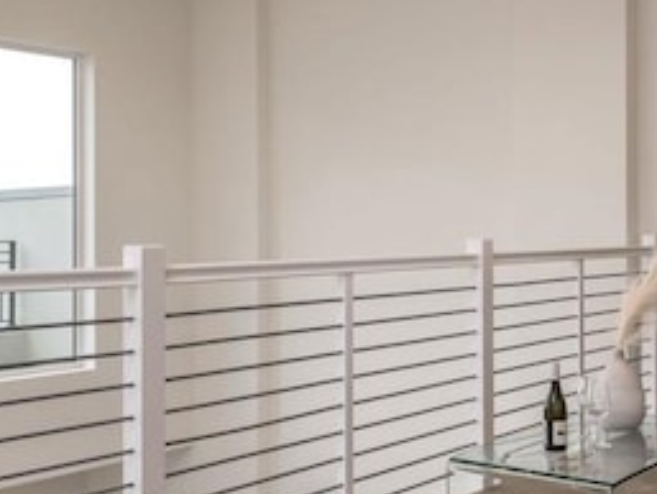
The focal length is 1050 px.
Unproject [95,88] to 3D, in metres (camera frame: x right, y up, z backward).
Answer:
(-1.56, 1.08, -7.29)

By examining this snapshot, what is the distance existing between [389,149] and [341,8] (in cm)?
104

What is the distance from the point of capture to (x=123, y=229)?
7.46 m

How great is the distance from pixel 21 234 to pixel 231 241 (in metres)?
1.43

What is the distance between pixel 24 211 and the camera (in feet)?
23.2

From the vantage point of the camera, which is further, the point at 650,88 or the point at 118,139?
the point at 118,139

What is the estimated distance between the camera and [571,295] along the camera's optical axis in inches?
225

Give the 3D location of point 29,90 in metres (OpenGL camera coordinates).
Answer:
(-1.95, 1.03, -7.12)

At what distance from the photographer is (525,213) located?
6.01m

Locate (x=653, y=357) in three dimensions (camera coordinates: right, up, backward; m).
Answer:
(1.75, -0.59, -5.52)

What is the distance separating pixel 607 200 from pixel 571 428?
2.35m

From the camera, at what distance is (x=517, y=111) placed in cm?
603

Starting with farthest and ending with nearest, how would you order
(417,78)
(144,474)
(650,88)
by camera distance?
(417,78) → (650,88) → (144,474)

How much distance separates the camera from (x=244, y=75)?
7.57m

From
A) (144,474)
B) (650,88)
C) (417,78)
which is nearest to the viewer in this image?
(144,474)

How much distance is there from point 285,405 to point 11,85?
2782mm

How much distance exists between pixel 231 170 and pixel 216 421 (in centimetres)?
180

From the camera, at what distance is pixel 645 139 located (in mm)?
5649

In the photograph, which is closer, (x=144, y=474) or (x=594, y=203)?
(x=144, y=474)

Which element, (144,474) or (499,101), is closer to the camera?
(144,474)

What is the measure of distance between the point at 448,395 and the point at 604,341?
123cm

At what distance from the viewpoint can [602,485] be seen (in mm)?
2812

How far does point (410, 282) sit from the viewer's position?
6661mm
